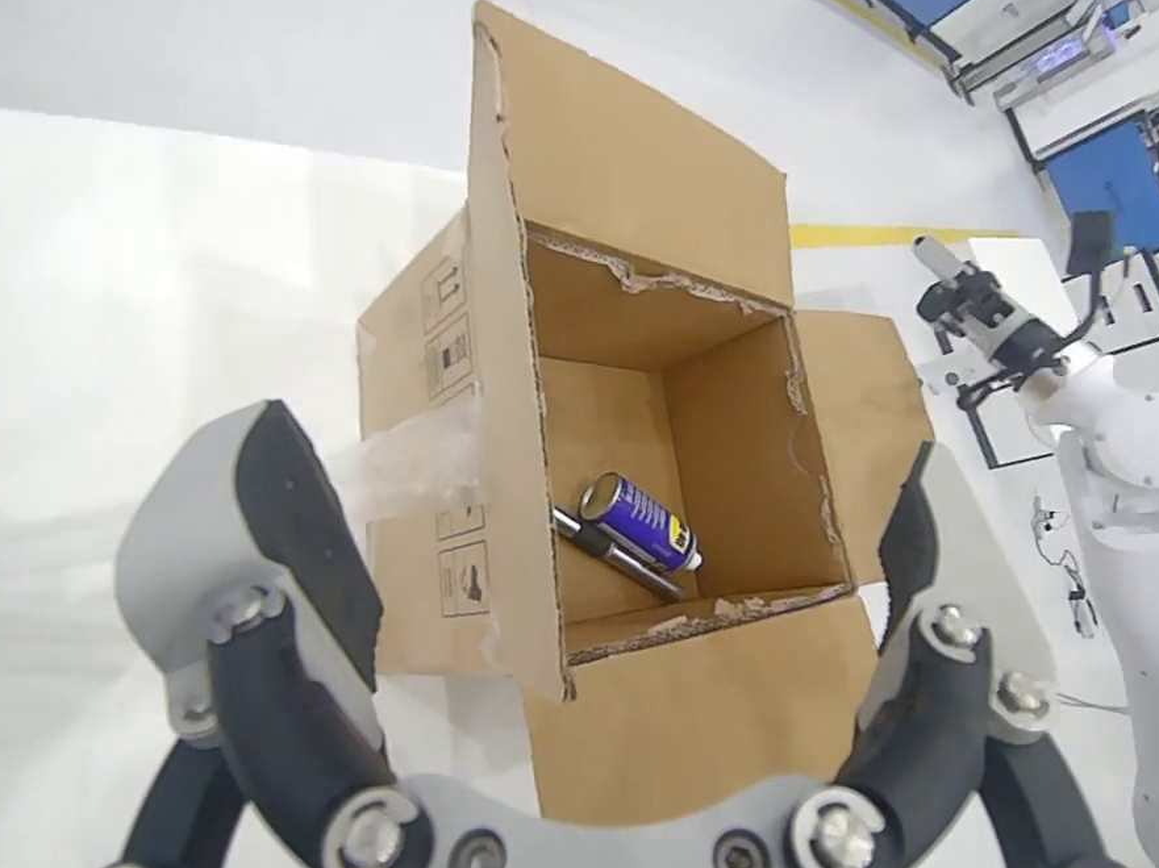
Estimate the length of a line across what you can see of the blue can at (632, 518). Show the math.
Real size ≈ 11.6 cm
Opposite edges: (588, 486), (698, 565)
Size in pixels = √((698 − 588)² + (565 − 486)²) = 135 px
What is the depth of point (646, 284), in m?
0.420
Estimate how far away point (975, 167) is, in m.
4.399
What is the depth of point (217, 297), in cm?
38.3
